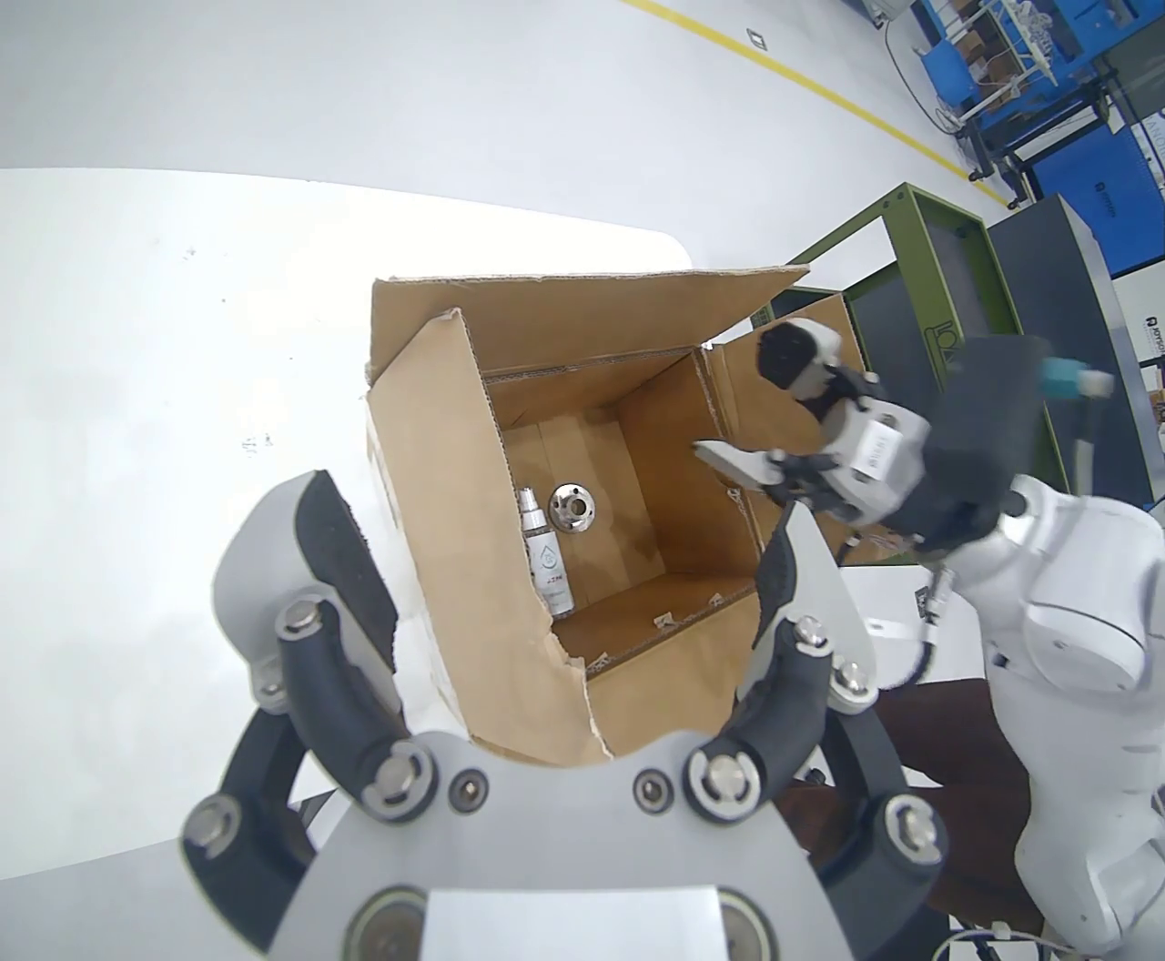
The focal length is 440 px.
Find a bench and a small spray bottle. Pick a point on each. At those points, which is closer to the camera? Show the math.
Bench: pixel (136, 364), depth ≈ 35.5 cm
Small spray bottle: pixel (547, 566), depth ≈ 45.4 cm
Comparison: 35.5 < 45.4
Answer: bench
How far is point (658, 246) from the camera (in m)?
0.650
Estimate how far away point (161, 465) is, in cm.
35.3
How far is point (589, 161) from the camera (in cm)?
150.1
